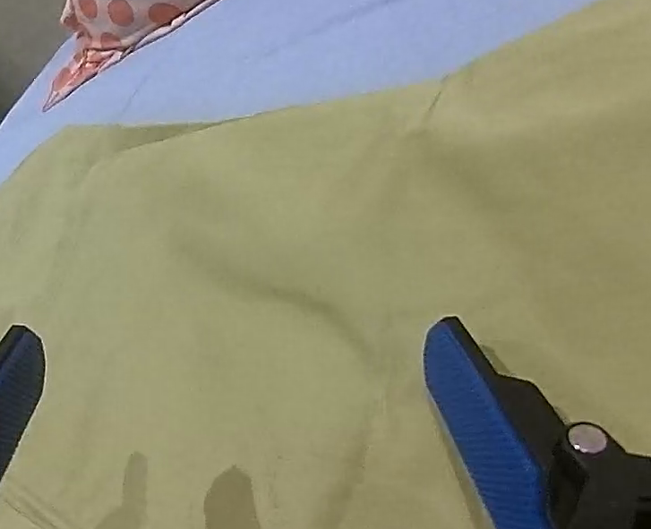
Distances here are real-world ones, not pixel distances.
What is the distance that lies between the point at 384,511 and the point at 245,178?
137 millimetres

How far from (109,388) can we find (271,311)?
0.070m

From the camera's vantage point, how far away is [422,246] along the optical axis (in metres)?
0.158

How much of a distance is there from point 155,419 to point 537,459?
12.8 centimetres

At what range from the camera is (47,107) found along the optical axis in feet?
1.557

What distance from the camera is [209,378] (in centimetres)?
17.0

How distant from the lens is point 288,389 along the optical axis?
0.154 meters

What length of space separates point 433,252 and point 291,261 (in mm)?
48

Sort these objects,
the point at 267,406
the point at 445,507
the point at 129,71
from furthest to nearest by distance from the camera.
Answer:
the point at 129,71
the point at 267,406
the point at 445,507

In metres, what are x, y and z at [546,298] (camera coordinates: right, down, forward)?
(0.055, 0.010, 0.130)

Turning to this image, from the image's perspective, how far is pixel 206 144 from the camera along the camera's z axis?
238 millimetres

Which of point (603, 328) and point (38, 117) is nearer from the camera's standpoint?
point (603, 328)

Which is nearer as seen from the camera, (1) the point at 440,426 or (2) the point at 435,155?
(1) the point at 440,426

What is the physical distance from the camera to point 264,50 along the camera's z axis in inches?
11.76

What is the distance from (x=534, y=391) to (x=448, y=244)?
0.067m

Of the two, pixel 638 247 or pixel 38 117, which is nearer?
pixel 638 247

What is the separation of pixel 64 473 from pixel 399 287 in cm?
13.3

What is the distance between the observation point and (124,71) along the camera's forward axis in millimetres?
419

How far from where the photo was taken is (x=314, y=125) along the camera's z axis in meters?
0.208

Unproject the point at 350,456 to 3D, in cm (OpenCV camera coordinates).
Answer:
(0.7, 4.8, 13.3)

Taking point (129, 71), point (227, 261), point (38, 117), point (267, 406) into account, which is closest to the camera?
point (267, 406)

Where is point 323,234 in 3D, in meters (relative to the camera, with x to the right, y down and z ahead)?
(-0.001, -0.010, 0.178)

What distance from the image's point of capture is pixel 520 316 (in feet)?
0.430
